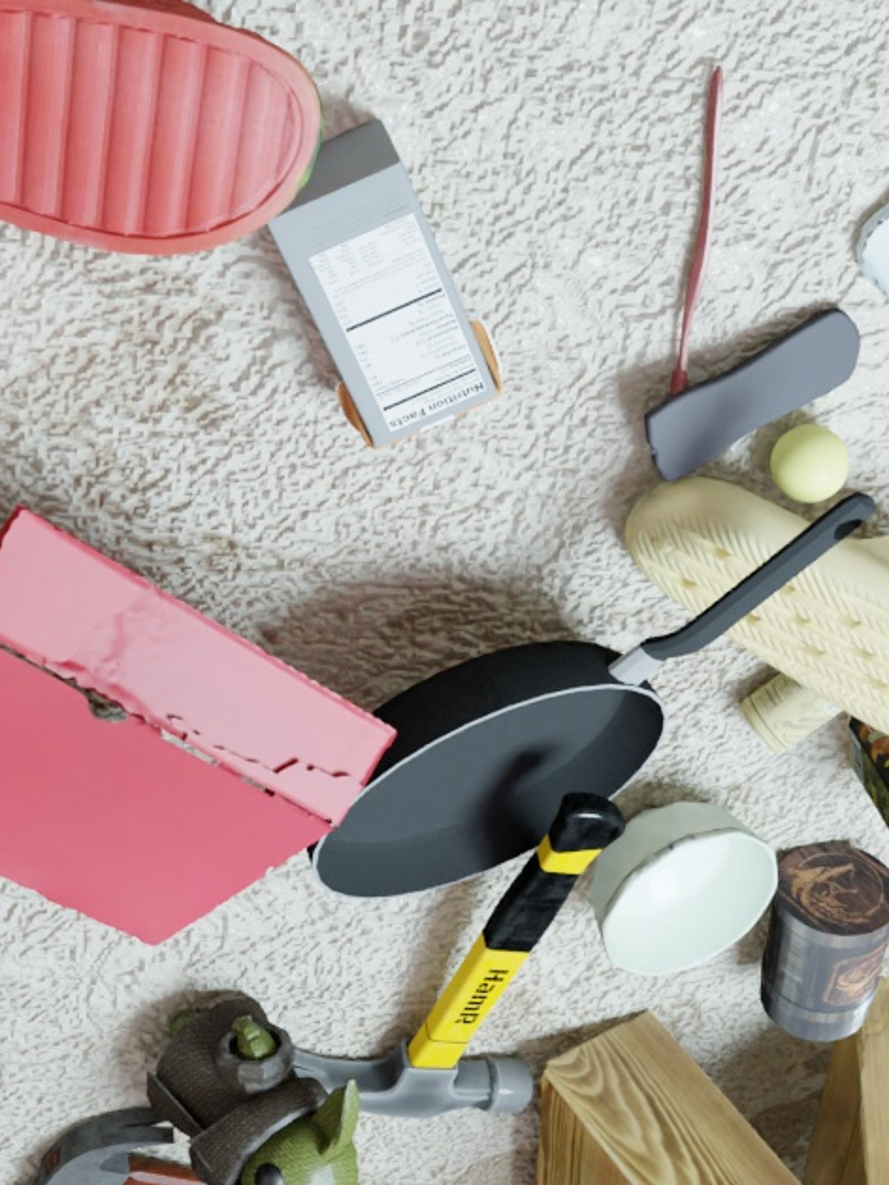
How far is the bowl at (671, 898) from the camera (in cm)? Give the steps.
Endpoints: (588, 886), (776, 885)
Real span ≈ 11.4 cm
Apparent span = √((776 − 588)² + (886 − 885)²) = 188 px
Focal length ≈ 1730 px
Distance = focal length × real span ÷ apparent span = 1730 × 11.4 ÷ 188 = 104.9 cm
